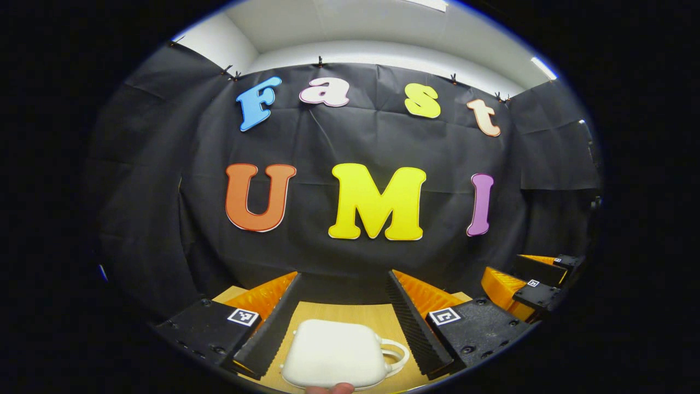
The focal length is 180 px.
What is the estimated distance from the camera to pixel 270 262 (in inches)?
22.28

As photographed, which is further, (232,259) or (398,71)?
(398,71)

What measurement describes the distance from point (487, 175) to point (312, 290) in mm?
915

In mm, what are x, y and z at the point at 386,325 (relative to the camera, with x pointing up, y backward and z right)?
(-501, -440, 132)

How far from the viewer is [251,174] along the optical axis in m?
0.60

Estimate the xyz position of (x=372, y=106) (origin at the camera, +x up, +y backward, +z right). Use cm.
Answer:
(45.1, -64.3, 9.9)

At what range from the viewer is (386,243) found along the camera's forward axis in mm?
581

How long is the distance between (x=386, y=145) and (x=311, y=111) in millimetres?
355

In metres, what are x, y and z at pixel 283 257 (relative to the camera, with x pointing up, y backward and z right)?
(-0.242, -0.571, -0.239)

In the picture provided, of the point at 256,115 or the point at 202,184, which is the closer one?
the point at 202,184

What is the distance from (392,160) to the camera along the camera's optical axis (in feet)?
2.01

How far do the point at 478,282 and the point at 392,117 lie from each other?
947 mm

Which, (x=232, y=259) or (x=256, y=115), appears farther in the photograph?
(x=256, y=115)

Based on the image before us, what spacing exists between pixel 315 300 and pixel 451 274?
57.4 centimetres

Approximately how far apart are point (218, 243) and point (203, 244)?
0.09 m

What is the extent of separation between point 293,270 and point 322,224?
0.747 feet

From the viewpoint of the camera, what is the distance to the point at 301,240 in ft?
1.90

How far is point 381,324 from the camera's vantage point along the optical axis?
1.484 feet

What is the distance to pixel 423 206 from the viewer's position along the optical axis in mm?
595

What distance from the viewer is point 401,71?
64.9 centimetres

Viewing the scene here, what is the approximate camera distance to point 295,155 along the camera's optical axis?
24.21 inches
